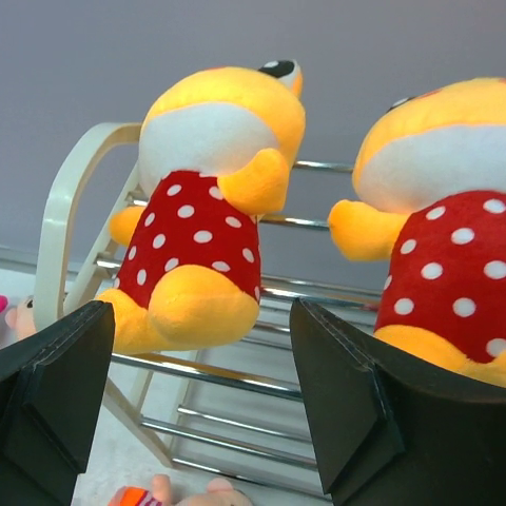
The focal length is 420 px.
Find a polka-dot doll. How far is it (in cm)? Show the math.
Position in the image: (221, 134)
Edges: (163, 349), (235, 67)
Size in the image = √((235 - 163)² + (349 - 67)²) = 291 px
Actual size ≈ 15.8 cm
Distance from the camera = focal length × actual size / size in the image = 420 × 15.8 / 291 = 22.8 cm
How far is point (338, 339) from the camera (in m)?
0.099
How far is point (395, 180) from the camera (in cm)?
21.3
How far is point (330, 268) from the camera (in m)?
0.557
